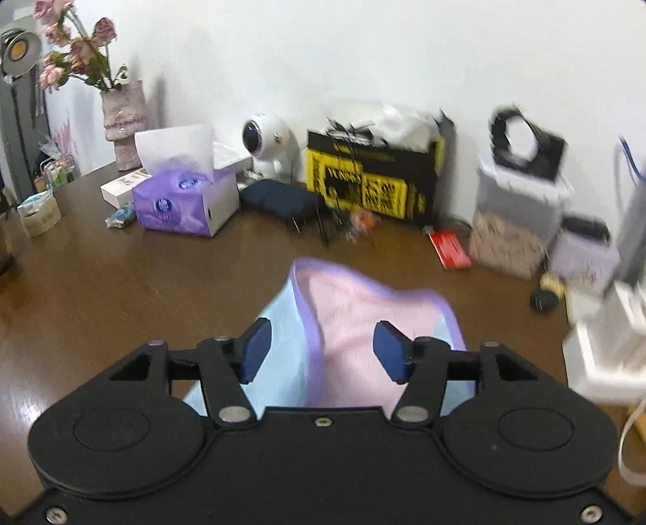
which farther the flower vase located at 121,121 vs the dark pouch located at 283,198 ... The flower vase.
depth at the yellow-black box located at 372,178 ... 34.0 cm.
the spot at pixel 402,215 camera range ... 35.1 cm.
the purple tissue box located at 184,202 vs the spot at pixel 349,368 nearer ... The spot at pixel 349,368.
